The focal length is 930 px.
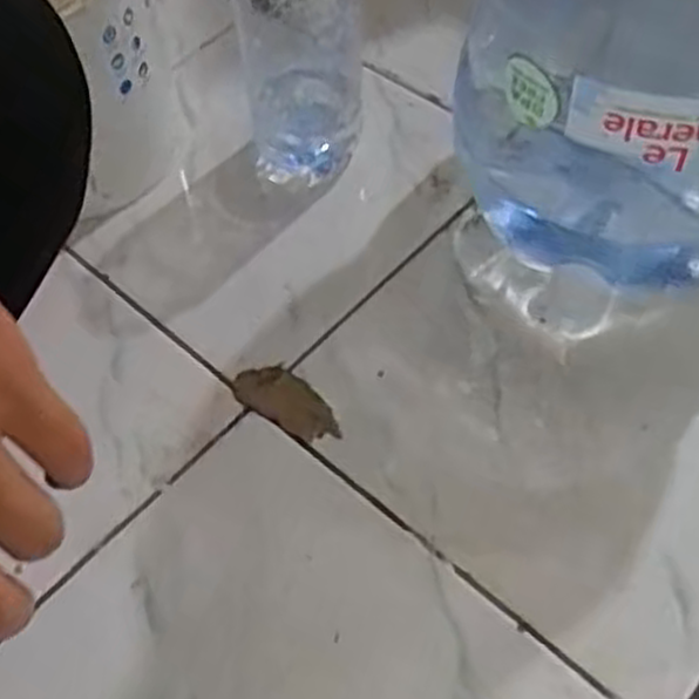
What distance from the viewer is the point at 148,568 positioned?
564mm

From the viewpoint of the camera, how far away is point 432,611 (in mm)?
541

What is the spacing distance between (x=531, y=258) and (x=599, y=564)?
0.215m

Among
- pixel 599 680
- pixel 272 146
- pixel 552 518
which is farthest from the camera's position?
pixel 272 146

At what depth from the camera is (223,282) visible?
69.6 cm

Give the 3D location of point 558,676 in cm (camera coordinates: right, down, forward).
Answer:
(11.1, 17.4, 52.1)

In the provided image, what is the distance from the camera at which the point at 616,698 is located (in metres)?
0.513

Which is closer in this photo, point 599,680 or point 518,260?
point 599,680

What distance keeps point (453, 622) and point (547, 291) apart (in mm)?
241

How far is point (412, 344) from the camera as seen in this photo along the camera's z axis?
0.647 m

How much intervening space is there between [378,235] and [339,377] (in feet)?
0.438

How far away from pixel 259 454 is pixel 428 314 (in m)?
0.158

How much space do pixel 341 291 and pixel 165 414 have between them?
0.158 m

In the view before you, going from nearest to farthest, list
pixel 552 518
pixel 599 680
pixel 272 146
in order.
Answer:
1. pixel 599 680
2. pixel 552 518
3. pixel 272 146

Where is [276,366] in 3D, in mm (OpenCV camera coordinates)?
(-51, 12, 643)

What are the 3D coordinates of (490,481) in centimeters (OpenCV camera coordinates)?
(8.6, 8.0, 58.4)

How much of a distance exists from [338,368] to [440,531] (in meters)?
0.134

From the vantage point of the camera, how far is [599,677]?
1.702 ft

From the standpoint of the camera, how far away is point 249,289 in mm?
687

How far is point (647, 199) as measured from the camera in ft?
2.026

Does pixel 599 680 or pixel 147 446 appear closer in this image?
pixel 599 680

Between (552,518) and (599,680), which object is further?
(552,518)

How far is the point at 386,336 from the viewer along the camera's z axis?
0.651 m
